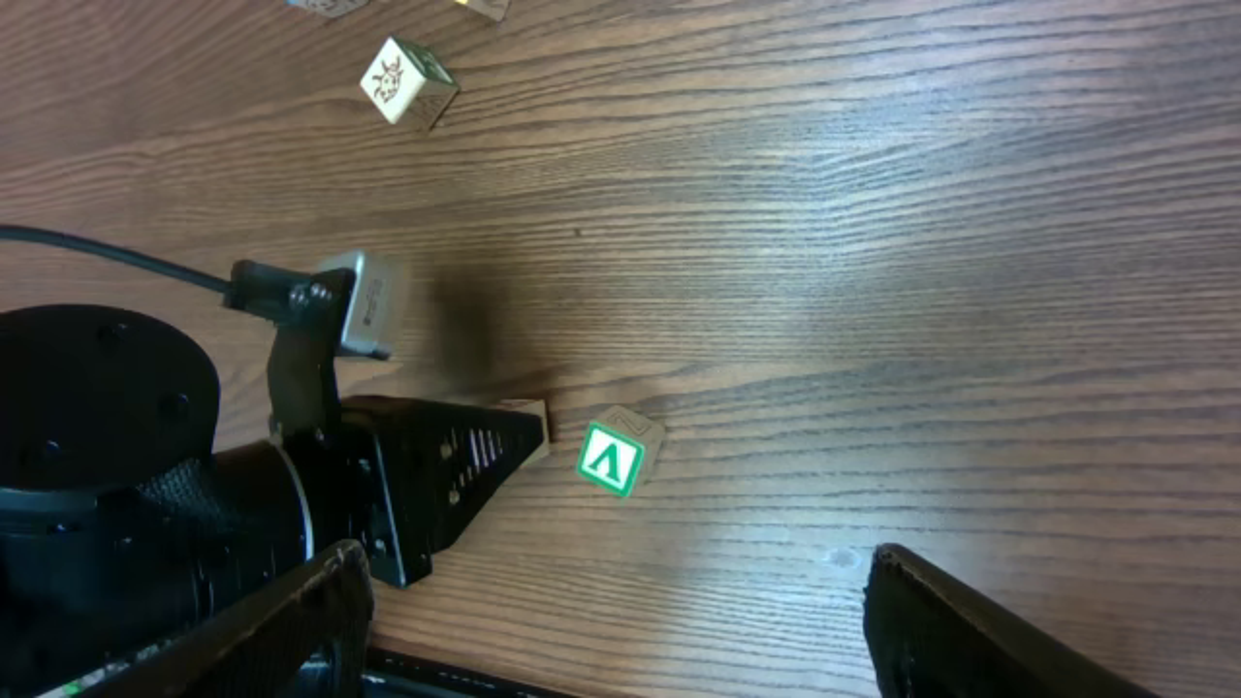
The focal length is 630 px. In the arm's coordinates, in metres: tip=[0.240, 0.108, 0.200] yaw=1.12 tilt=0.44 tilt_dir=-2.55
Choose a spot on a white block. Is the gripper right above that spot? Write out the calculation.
White block: at (412, 88)
Spot straight below the gripper: (792, 334)
Gap right in the image: about -0.184 m
Gap up in the image: about 0.113 m
Image right, in the arm's axes = (cos(yaw), sin(yaw)) = (cos(1.12), sin(1.12)) = (0.436, 0.900)
Image up, in the arm's axes = (-sin(yaw), cos(yaw)) = (-0.900, 0.436)
Move = gap right * image right + gap up * image up = -0.184 * (0.436, 0.900) + 0.113 * (-0.900, 0.436) = (-0.182, -0.116) m
New position = tip + move = (0.240, 0.108) + (-0.182, -0.116) = (0.058, -0.008) m
Length of the move = sqrt((-0.182)^2 + (-0.116)^2) = 0.216 m
Lined up (within 0.02 m)? 0.216 >= 0.02, so no
